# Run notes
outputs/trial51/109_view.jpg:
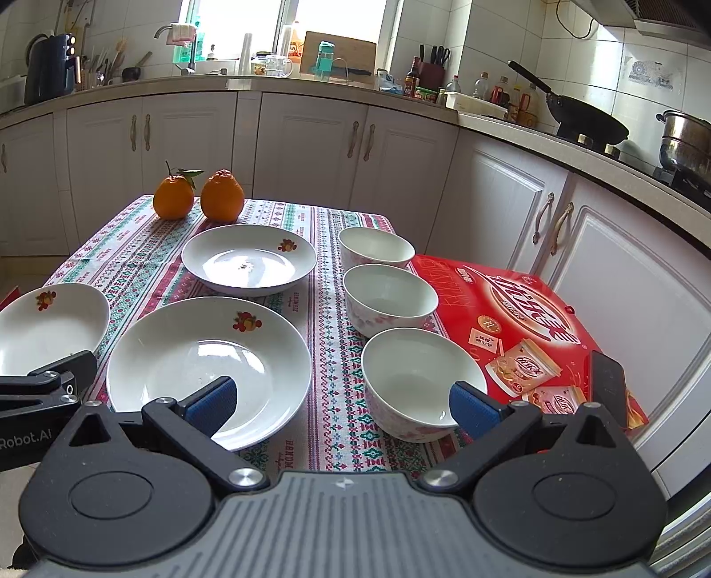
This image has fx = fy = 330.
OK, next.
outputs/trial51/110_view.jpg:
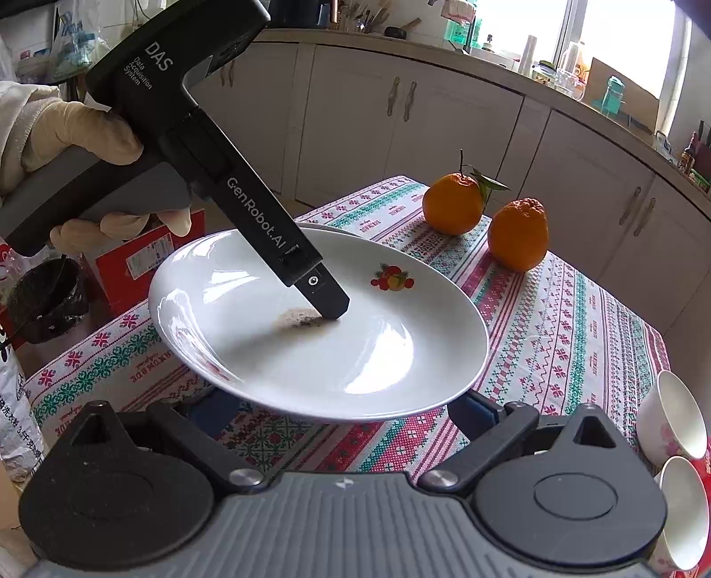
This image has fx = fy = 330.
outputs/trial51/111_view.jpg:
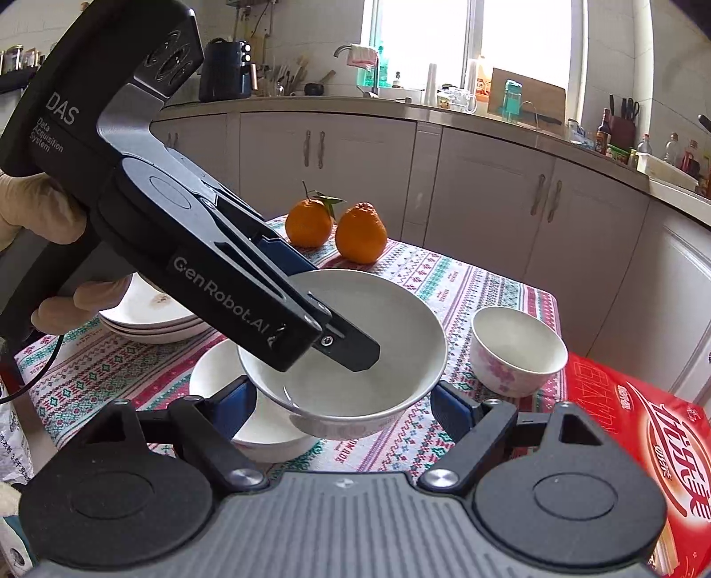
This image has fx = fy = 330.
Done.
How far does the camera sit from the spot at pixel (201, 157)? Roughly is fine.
54 inches.
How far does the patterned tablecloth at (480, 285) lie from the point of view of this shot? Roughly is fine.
20 inches.
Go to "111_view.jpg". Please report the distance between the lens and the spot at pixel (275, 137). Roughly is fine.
47 inches.
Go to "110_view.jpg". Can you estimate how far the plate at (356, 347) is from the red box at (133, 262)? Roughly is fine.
28 inches.
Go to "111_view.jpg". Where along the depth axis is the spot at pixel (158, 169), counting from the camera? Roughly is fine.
4 inches.
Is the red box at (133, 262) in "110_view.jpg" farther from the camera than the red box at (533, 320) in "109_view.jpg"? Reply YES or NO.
YES.
